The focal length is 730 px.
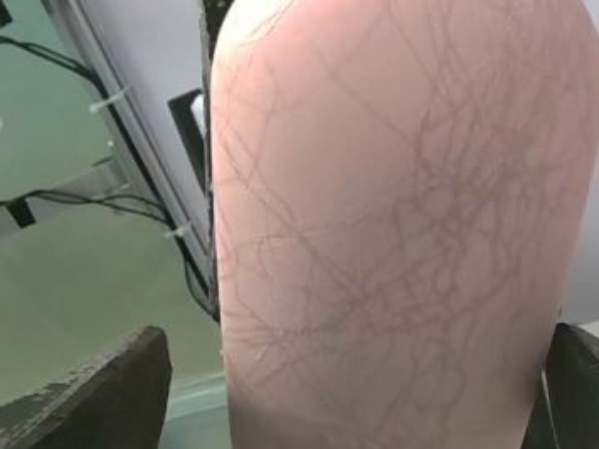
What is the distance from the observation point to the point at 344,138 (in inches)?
4.08

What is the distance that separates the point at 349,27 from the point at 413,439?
73 millimetres

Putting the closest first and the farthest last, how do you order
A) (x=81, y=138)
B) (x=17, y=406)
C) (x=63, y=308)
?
(x=17, y=406), (x=81, y=138), (x=63, y=308)

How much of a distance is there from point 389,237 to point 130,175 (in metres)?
0.704

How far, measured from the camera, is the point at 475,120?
100 millimetres

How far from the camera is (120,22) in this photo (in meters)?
0.738

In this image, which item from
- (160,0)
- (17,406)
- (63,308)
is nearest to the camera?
(17,406)

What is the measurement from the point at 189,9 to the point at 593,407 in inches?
26.33

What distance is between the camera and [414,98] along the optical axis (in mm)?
100

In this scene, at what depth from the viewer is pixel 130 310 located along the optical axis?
86.6 cm

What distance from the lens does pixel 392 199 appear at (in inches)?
4.17

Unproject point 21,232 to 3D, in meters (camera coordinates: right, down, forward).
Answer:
(-0.310, 0.011, 0.844)

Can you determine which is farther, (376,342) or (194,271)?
(194,271)

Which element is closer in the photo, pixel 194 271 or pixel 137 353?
pixel 137 353

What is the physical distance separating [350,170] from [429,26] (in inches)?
0.90

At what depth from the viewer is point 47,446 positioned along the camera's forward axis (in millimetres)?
91

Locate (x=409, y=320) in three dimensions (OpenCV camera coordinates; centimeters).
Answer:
(1.8, 1.6, 11.5)

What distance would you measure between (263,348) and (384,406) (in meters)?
0.023

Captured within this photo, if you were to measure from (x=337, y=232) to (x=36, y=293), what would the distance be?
2.732 feet

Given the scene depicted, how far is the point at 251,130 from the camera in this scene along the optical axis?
0.109 metres

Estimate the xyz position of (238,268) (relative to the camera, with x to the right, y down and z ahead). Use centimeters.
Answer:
(-1.0, 0.7, 12.3)

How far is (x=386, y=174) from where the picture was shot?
0.343 feet

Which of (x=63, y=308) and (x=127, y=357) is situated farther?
(x=63, y=308)
